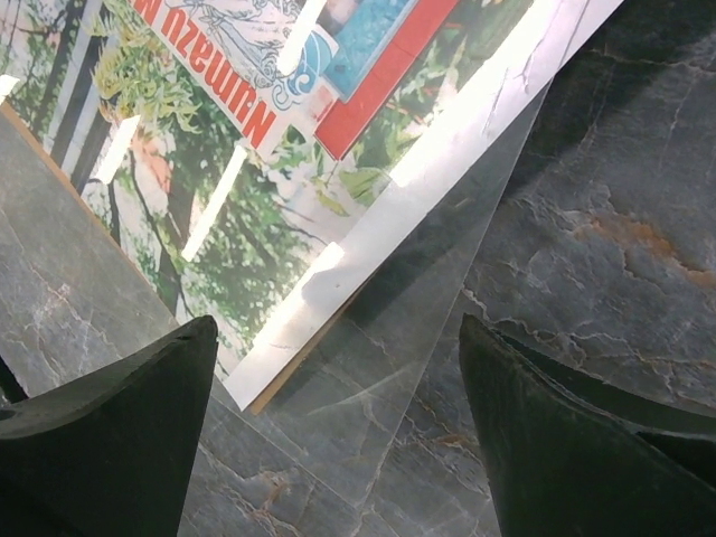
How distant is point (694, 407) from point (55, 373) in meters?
0.278

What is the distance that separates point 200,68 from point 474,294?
0.119 m

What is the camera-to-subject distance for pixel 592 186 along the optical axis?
14.1 cm

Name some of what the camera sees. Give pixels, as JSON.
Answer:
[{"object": "clear sheet", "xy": [426, 324]}]

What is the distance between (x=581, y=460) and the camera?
0.247 ft

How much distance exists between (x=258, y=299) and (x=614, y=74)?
13.0cm

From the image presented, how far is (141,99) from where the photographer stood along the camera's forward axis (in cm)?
18.0

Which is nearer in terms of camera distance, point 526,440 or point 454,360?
point 526,440

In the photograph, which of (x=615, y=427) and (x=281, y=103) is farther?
(x=281, y=103)

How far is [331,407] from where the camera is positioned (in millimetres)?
185

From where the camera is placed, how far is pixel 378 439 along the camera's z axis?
0.180 m

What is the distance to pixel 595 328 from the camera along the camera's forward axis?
146mm

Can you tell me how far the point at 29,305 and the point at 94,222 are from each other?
0.078 metres

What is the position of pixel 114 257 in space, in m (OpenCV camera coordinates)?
(-0.110, -0.005, 0.214)

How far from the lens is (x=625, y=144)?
136 millimetres

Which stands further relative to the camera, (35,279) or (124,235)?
(35,279)

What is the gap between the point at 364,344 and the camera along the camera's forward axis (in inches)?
6.92

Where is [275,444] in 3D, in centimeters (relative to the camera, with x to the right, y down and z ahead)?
(-3.4, 7.3, 19.8)
